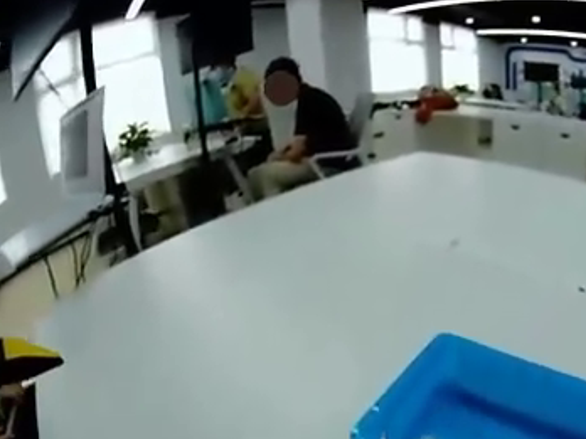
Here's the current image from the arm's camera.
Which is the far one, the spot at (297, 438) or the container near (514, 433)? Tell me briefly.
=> The spot at (297, 438), I'd say.
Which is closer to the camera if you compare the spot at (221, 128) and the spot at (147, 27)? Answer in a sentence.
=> The spot at (221, 128) sits closer.
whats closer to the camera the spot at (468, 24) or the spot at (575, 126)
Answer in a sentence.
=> The spot at (575, 126) is nearer.
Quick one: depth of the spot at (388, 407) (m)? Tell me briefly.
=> Depth: 0.20m.
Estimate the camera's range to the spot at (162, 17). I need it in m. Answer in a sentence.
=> The depth is 3.76m.
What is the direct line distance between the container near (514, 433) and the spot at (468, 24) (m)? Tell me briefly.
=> 7.11m or so.
